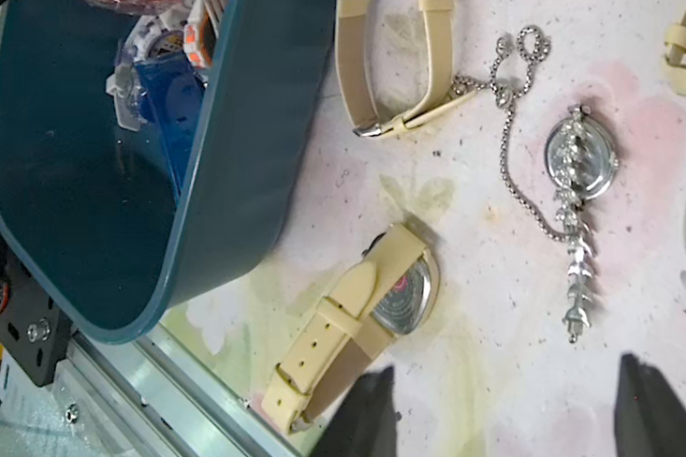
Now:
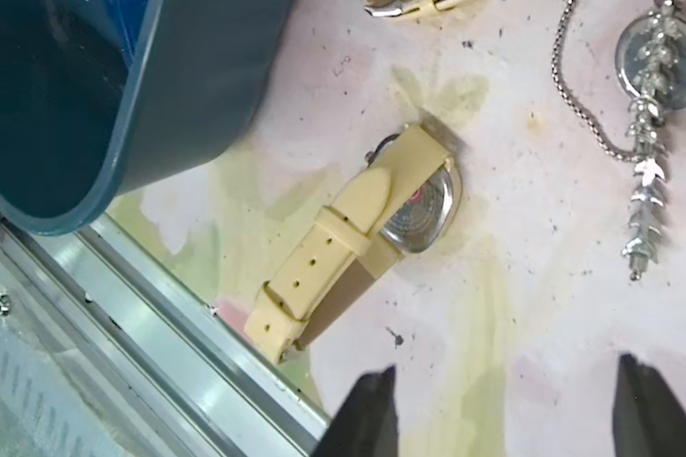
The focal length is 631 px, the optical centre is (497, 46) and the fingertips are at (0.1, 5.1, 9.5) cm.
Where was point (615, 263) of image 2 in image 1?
[560, 329]
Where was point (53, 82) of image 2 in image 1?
[119, 213]
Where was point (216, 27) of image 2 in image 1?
[249, 158]
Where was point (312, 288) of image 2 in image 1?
[314, 366]
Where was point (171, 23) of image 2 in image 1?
[212, 155]
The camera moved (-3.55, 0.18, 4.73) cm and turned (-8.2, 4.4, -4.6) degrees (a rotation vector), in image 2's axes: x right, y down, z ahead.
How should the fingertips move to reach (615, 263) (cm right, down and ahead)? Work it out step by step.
Match in image 1: (560, 329)
Lens distortion: small
With the camera's turn undone = (560, 329) rotated by (8.2, -4.4, 4.6) degrees = (491, 228)
Disparity in x = 491 − 615 = -124 px
Pixels from centre = 491 − 497 = -6 px
Depth = (focal length × move right − pixels from centre × move ahead) / disparity = (631 × (-3.55) − (-6) × 4.73) / (-124) = (-2240.05 − (-28.38)) / (-124) = -2211.67 / (-124) = 17.8 cm
Right of the camera ≈ 3.3 cm
Down from the camera ≈ 5.7 cm
Offset = (right, down, depth) − fingertips = (3.3, 5.7, 17.8) − (0.1, 5.1, 9.5) = (3.2, 0.6, 8.3) cm
If I closed now, would that point be between the fingertips? no
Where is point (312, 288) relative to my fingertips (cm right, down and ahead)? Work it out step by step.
Match in image 1: (314, 366)
Lens distortion: small
With the camera's turn undone = (314, 366) rotated by (8.2, -4.4, 4.6) degrees = (252, 249)
Disparity in x = 252 − 312 = -60 px
Pixels from centre = 252 − 497 = -245 px
Depth = (focal length × move right − pixels from centre × move ahead) / disparity = (631 × (-3.55) − (-245) × 4.73) / (-60) = (-2240.05 − (-1158.85)) / (-60) = -1081.2 / (-60) = 18.0 cm
Right of the camera ≈ -5.3 cm
Down from the camera ≈ 6.5 cm
Offset = (right, down, depth) − fingertips = (-5.3, 6.5, 18.0) − (0.1, 5.1, 9.5) = (-5.4, 1.4, 8.5) cm
If I closed now, would that point be between the fingertips? no
